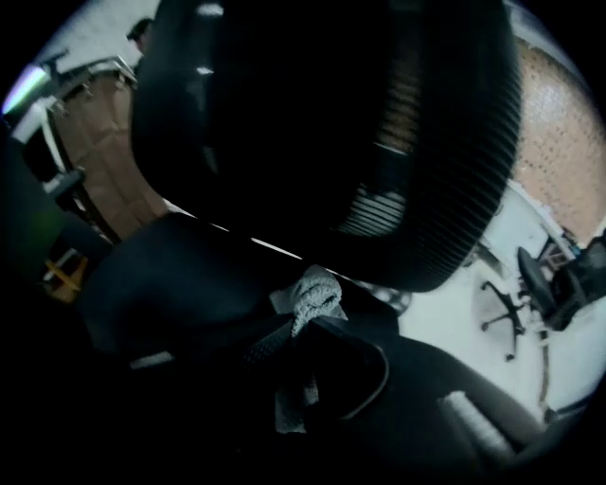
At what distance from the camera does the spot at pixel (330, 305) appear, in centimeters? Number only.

11.0

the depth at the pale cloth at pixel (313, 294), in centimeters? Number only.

11.0

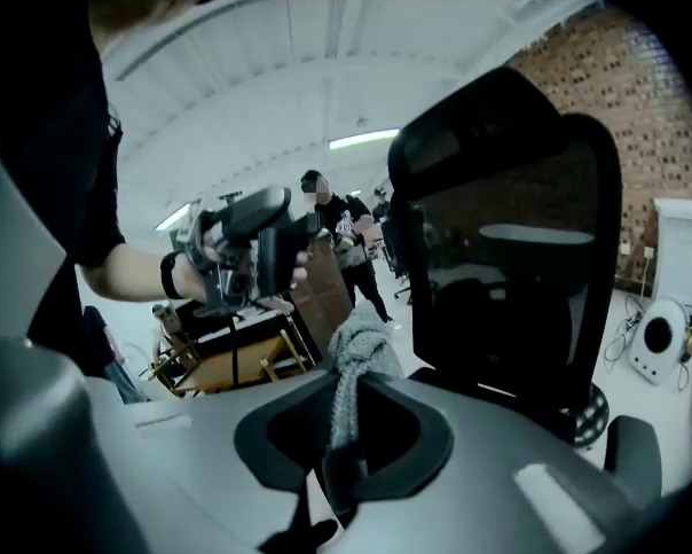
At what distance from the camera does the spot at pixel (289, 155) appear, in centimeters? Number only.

260.4

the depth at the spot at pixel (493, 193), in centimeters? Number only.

24.7

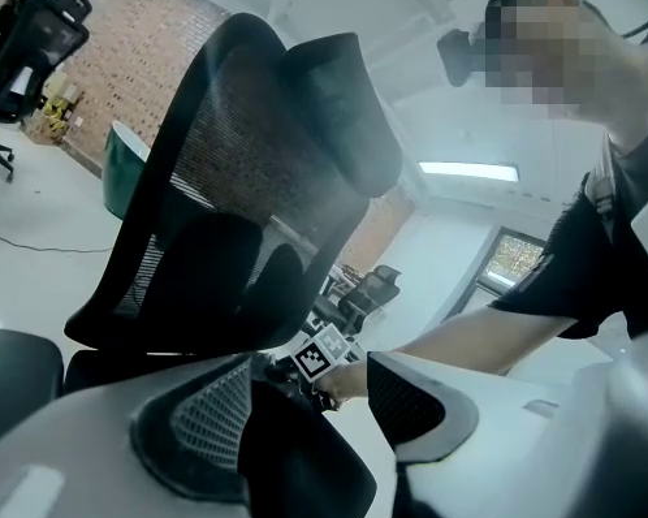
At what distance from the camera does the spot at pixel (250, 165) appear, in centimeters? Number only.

26.5

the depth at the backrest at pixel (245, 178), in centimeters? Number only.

26.8

